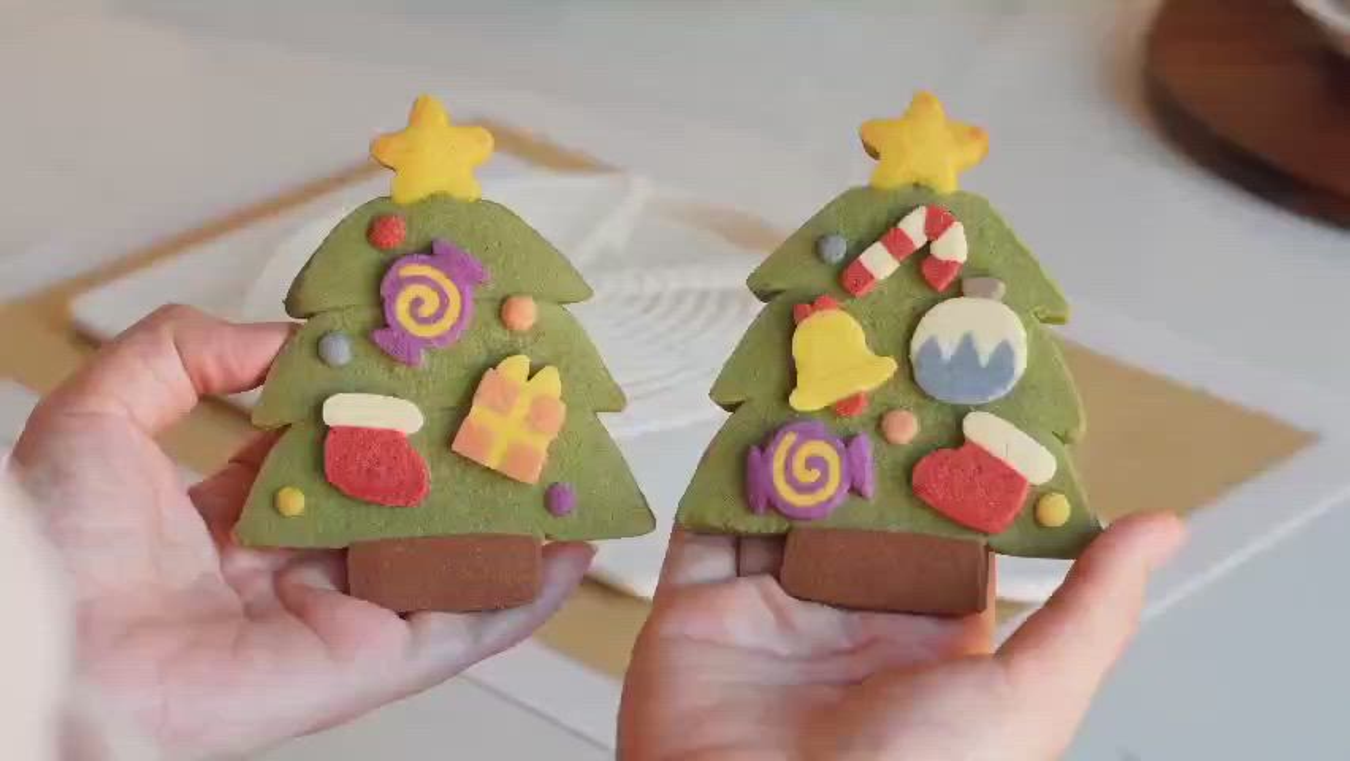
How far does the red and white candy cane @ column 908, row 243 lie from the point of view of this shot? A rough figure will do. Don't use digits.
Fifty-eight centimetres
Estimate, in the real 3D scene, the distance from the spot at column 444, row 457 to the purple and yellow wrapped candy @ column 428, row 300. A rough figure will do. Don't use digits.
Four centimetres
What's the depth of the purple and yellow wrapped candy @ column 428, row 300 in this frame? A rough figure will do. Don't use digits.
Fifty-nine centimetres
Estimate the camera's range to the green christmas tree cookie @ column 902, row 393. A rough figure will do. Don't use digits.
Fifty-nine centimetres
